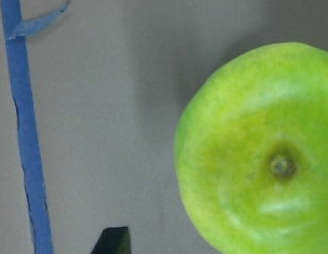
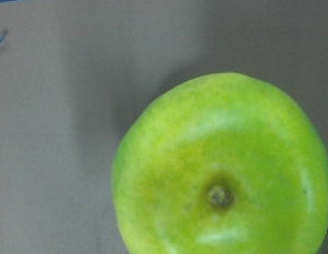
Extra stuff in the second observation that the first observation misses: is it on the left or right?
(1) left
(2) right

2

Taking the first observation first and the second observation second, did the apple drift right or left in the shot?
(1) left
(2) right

1

